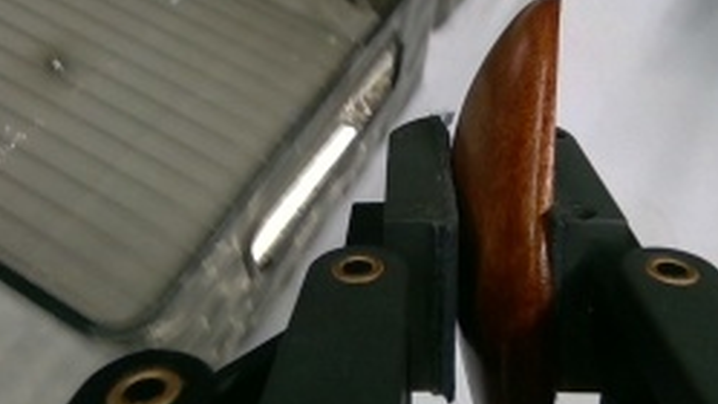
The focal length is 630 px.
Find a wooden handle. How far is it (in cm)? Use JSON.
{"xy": [508, 116], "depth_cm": 8.4}
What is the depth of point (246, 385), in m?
0.065
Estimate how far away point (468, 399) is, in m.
0.198
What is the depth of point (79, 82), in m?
0.247
